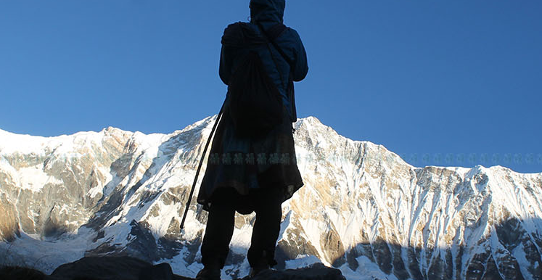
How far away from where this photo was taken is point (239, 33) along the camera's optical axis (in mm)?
8603

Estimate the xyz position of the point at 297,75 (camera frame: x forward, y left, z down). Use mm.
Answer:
(8893, -307, -745)

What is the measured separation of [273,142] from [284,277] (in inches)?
67.1

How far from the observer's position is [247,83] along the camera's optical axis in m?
8.08

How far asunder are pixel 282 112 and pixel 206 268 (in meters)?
2.01

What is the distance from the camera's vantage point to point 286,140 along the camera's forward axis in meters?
8.41

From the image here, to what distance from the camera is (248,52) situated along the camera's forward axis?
331 inches

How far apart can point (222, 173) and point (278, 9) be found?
6.71ft

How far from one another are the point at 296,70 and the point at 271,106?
94 centimetres

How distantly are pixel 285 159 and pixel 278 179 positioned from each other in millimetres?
228

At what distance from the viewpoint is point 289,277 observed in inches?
281

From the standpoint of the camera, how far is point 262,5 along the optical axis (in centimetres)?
888

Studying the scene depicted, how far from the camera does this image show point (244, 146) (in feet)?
27.1

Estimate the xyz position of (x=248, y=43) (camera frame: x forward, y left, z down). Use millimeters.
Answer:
(8508, 247, -1063)

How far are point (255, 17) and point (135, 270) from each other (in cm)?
386

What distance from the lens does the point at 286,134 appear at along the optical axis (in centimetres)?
843

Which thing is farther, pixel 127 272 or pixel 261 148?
pixel 127 272

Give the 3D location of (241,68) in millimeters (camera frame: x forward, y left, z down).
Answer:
(8237, 317, -760)

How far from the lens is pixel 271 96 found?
26.7ft

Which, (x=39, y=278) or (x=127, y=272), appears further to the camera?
(x=127, y=272)
